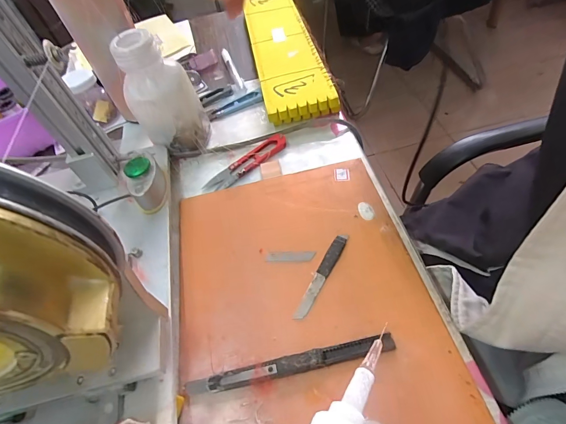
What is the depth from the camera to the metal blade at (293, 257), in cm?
27.3
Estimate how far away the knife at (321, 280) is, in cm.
25.8
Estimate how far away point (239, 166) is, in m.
0.338
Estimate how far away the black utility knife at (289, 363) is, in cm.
21.9
